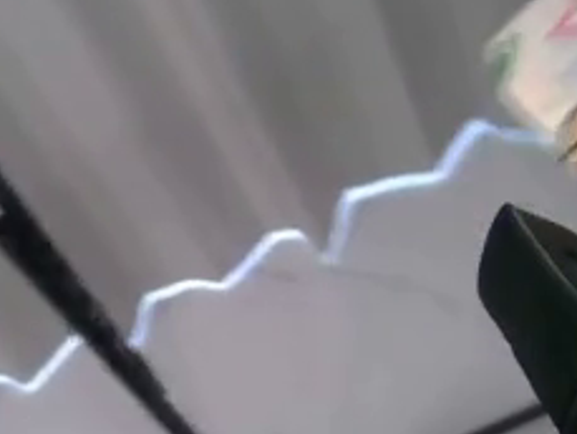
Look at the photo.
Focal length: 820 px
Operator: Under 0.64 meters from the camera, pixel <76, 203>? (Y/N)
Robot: N
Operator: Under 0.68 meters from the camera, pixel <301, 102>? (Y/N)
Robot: N
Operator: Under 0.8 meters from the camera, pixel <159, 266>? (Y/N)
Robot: N
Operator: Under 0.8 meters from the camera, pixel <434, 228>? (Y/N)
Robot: N
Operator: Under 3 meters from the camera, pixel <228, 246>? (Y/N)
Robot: Y
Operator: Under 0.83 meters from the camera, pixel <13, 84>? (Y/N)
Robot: N
